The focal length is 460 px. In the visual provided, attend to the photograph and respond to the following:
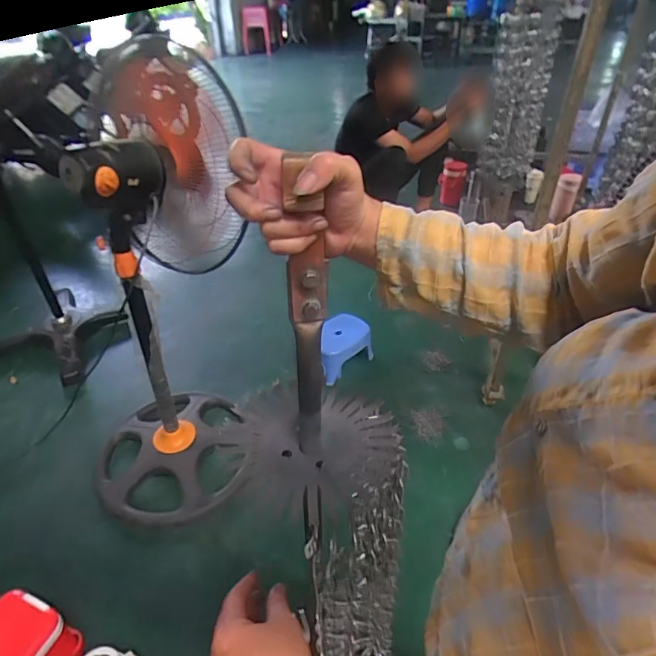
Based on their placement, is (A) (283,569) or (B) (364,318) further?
(B) (364,318)

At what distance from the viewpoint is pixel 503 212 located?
2624 millimetres

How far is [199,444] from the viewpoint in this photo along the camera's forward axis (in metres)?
1.382

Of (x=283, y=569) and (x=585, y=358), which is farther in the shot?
(x=283, y=569)

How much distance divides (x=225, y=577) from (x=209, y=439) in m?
0.385

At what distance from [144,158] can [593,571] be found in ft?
3.034

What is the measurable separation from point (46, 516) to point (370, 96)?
1.976 m

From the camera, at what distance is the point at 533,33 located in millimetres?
1778

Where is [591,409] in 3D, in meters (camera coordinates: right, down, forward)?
(0.126, 0.039, 0.221)

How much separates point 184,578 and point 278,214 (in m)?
1.129

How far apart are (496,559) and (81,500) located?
1.281m

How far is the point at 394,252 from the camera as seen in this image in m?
0.382

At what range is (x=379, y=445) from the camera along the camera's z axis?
0.541 metres

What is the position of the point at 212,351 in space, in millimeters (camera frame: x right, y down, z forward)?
(-448, 91, 1791)

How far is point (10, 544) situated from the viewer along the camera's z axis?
114.6 cm

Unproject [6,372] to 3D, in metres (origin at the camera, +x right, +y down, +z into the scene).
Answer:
(-1.193, 0.165, 1.712)

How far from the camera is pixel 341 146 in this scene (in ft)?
6.794

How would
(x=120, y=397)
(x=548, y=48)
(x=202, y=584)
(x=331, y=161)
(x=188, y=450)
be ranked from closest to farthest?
1. (x=331, y=161)
2. (x=202, y=584)
3. (x=188, y=450)
4. (x=120, y=397)
5. (x=548, y=48)

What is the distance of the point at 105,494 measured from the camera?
130.3 cm

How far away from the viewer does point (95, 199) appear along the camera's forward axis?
2.787 feet

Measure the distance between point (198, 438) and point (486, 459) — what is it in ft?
2.872

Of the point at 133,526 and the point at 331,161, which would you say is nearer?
the point at 331,161

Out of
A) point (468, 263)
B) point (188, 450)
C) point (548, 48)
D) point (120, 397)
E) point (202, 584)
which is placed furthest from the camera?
point (548, 48)
